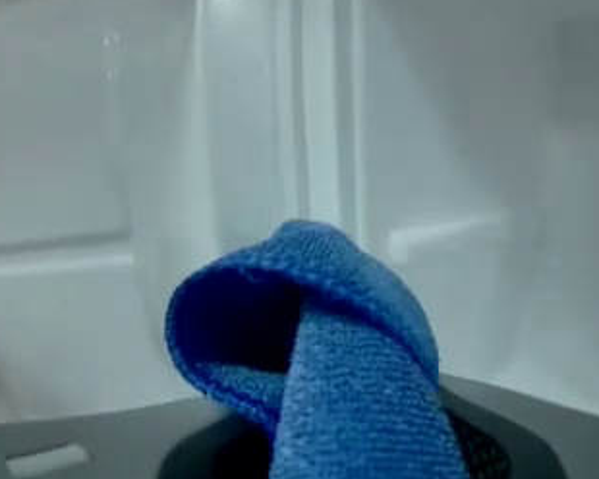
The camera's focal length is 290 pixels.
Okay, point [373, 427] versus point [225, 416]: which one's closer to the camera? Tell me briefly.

Point [373, 427] and point [225, 416] differ in depth, and the closer of them is point [373, 427].

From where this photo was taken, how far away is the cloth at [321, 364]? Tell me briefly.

Relative to the camera, the cloth at [321, 364] sits at a depth of 6.6 centimetres.

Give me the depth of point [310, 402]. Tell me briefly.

From the lens, point [310, 402] is about 5.9 centimetres away.

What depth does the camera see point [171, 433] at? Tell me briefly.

Point [171, 433] is at a depth of 6.9 centimetres.

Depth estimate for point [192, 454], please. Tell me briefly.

In this image, the depth of point [192, 454] is roughly 6.2 centimetres.

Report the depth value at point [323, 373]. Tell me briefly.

In this image, the depth of point [323, 373] is roughly 6.4 centimetres.

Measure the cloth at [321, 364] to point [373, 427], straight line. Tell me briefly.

Measured point to point, the cloth at [321, 364] and point [373, 427] are 1.9 centimetres apart.

